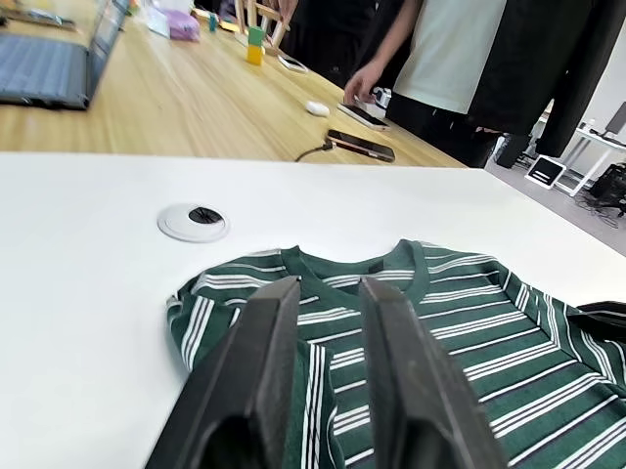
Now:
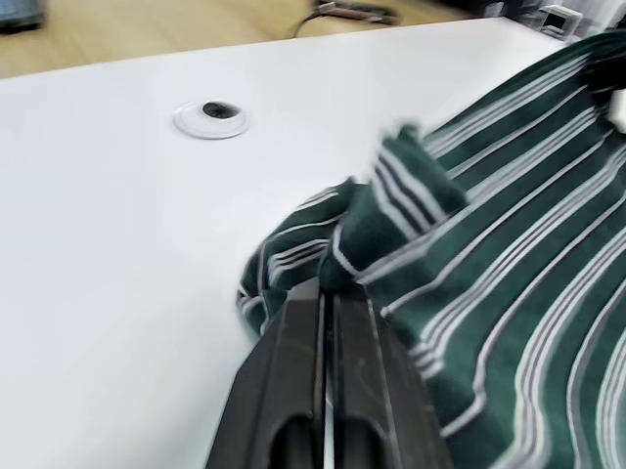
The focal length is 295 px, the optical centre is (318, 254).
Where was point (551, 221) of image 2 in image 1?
hidden
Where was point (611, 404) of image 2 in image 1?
out of view
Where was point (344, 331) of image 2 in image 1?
on the gripper
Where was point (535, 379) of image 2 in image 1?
out of view
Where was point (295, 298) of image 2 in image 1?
on the gripper
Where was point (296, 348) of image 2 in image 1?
on the gripper
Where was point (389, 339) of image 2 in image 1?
on the gripper
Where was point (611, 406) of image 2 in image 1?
out of view
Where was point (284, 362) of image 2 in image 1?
on the gripper
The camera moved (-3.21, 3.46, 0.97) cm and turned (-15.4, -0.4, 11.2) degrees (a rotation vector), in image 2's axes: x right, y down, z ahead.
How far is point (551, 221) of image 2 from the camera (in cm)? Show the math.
Same point in image 1: hidden, so can't triangulate
Estimated depth ≈ 17.9 cm
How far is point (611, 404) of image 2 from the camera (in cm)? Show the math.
Same point in image 1: out of view, so can't triangulate
Estimated depth ≈ 13.7 cm
